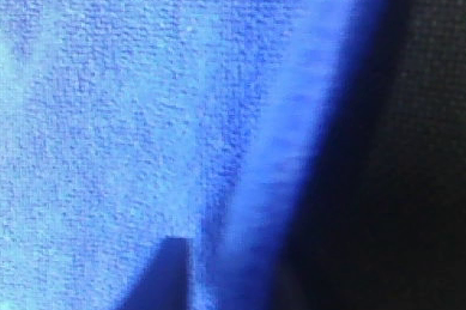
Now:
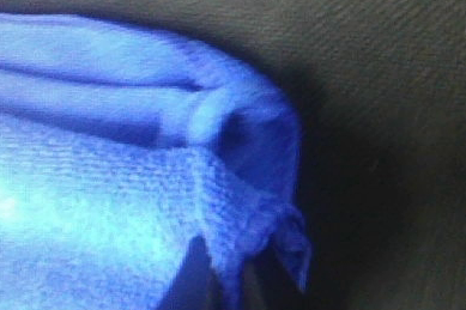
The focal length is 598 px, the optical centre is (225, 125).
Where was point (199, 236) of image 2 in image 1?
moved
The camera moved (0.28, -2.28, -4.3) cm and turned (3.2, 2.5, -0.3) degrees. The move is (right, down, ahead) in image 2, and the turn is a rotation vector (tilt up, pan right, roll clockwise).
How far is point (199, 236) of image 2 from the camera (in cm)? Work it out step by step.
Same point in image 1: it moved, so can't triangulate
Estimated depth ≈ 11.5 cm
